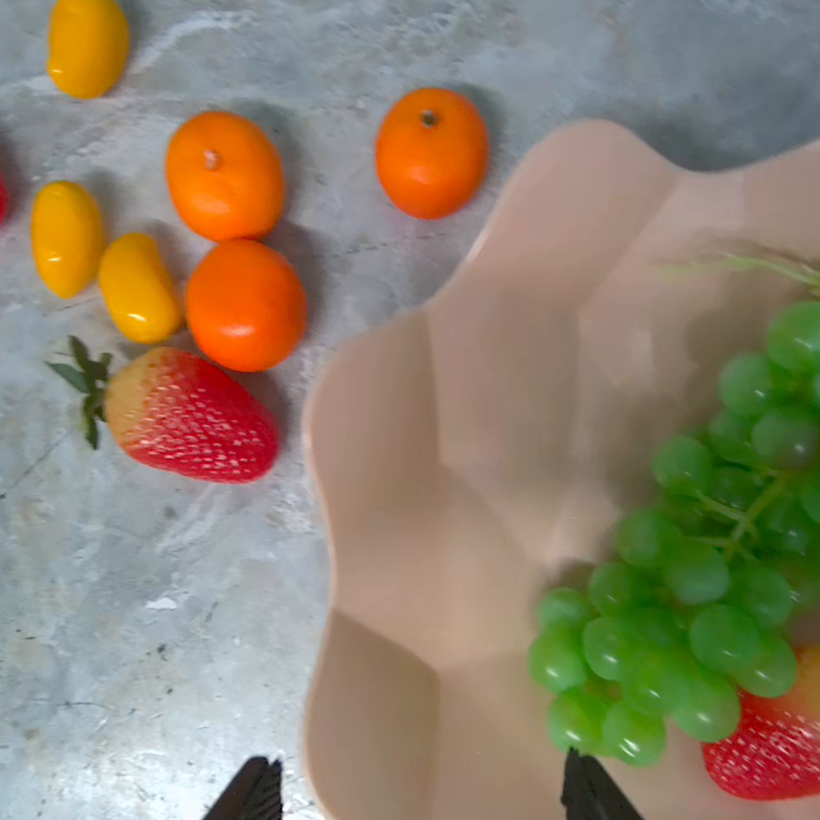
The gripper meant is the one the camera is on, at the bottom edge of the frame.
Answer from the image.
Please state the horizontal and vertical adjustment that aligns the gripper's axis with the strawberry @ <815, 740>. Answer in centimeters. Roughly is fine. Right by 12 cm; down by 6 cm.
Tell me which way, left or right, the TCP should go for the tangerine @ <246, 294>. Left.
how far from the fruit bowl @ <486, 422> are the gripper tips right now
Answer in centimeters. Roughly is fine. 13 cm.
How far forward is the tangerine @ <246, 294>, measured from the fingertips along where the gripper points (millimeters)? 136 mm.
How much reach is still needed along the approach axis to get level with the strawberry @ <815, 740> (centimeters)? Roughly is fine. 6 cm.
